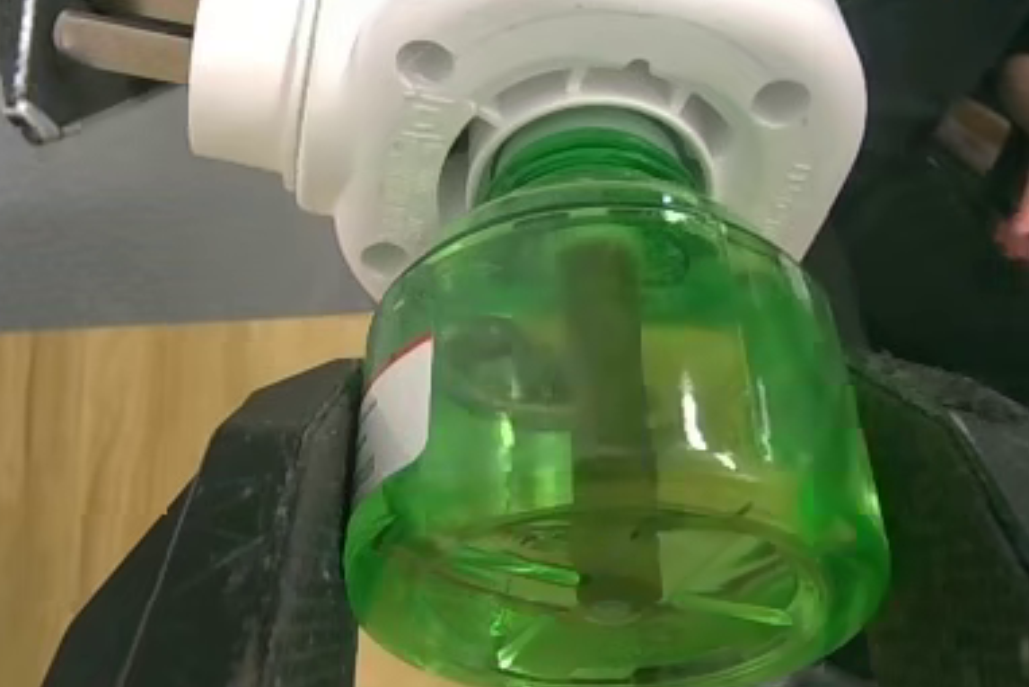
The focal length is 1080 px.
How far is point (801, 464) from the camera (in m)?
0.074
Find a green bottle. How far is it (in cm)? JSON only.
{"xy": [615, 502], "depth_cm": 7.0}
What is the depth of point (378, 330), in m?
0.090
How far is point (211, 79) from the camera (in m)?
0.106
